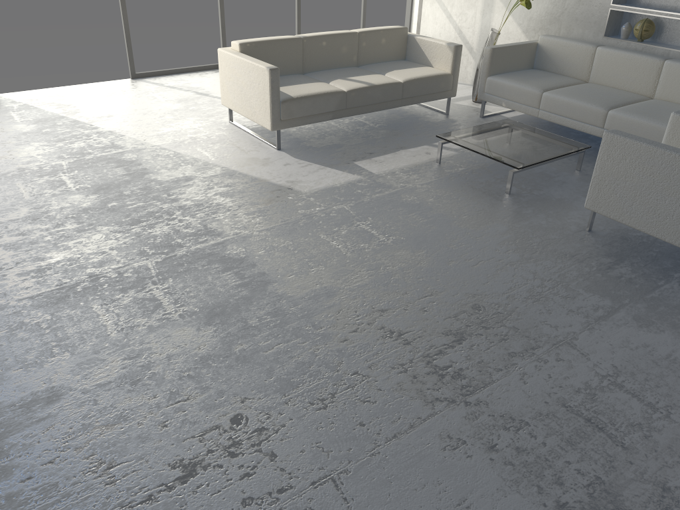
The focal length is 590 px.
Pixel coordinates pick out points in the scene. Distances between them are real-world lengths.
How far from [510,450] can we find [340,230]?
1.63 metres

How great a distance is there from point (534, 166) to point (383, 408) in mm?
2307

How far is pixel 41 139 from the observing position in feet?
14.3

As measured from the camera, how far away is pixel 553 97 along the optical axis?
178 inches

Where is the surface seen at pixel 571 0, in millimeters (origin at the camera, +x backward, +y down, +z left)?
(-5076, -2195, -1995)

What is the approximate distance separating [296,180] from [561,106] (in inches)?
85.5

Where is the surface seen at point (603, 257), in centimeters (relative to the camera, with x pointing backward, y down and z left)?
(-308, 2, -138)

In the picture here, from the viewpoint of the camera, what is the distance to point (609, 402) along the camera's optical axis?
2154 mm

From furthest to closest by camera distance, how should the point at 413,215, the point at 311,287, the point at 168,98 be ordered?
the point at 168,98 > the point at 413,215 > the point at 311,287

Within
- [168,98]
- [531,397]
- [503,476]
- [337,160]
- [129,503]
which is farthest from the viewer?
[168,98]

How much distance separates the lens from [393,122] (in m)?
4.99

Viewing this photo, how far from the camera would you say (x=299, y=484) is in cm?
180

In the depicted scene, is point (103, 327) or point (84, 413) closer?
point (84, 413)

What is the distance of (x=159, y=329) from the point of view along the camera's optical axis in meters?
2.44

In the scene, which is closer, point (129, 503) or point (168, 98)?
point (129, 503)

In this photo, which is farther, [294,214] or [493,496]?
[294,214]

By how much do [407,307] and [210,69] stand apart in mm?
4715

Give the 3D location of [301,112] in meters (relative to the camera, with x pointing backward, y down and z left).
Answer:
(-4.27, -1.03, 0.28)

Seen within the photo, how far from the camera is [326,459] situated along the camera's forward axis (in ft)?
6.19

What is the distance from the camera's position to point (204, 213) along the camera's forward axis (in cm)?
339

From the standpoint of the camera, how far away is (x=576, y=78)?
4.98 metres

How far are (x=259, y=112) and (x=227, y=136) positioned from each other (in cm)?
41

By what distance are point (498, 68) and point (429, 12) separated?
1779 millimetres
